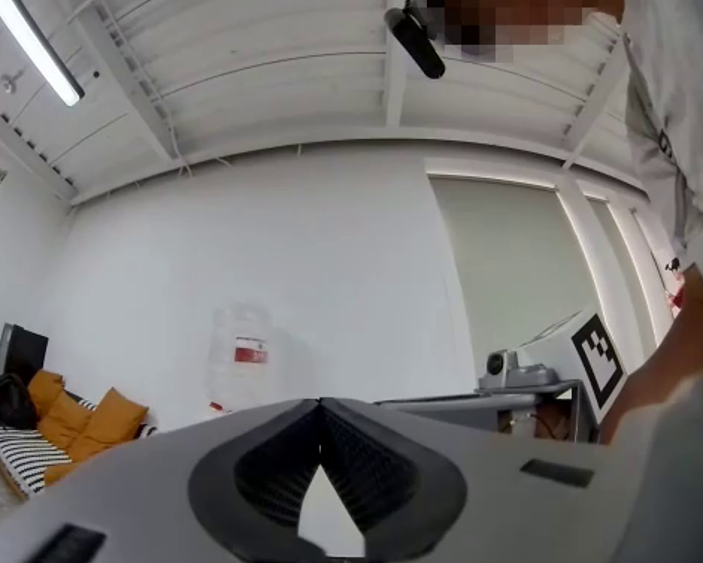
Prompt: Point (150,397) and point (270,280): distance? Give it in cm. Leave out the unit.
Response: 106

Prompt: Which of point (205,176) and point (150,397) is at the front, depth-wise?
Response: point (150,397)

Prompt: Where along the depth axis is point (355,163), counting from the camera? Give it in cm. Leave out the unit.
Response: 169

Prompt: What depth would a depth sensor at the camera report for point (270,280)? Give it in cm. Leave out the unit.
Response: 127

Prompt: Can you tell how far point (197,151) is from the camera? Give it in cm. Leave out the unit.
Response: 158

